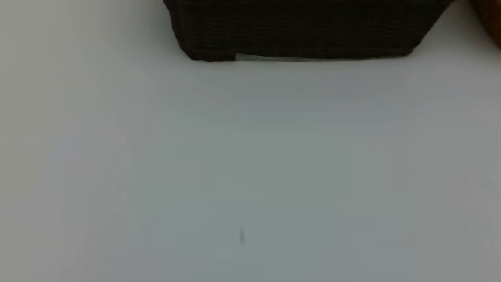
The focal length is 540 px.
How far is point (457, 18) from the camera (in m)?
0.61
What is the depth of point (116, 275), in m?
0.40
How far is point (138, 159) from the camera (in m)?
0.46
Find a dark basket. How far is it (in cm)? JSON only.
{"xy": [355, 10], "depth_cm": 48.5}
